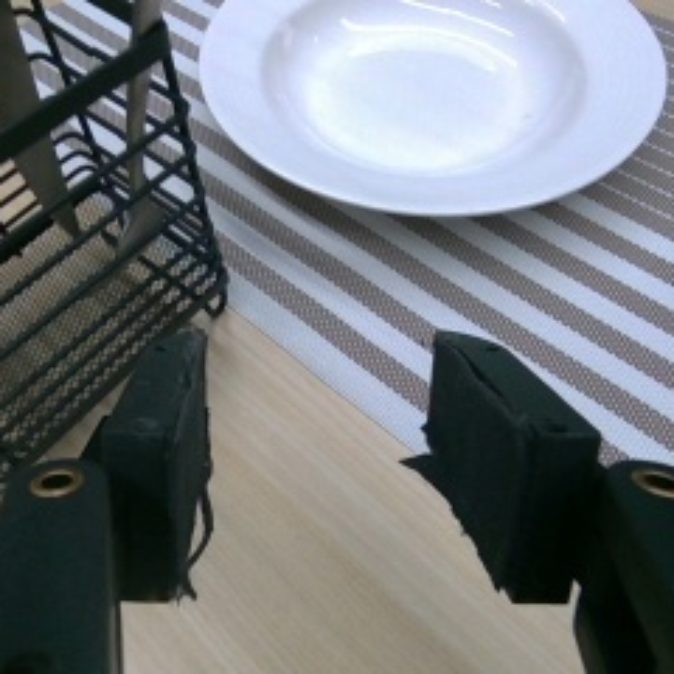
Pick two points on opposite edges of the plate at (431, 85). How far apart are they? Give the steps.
Actual size: about 19.0 cm
Edges: (212, 108), (661, 108)
Size in pixels = 661 - 212 = 449 px
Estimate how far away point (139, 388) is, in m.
0.083
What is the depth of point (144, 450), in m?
0.072
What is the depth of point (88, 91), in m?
0.132
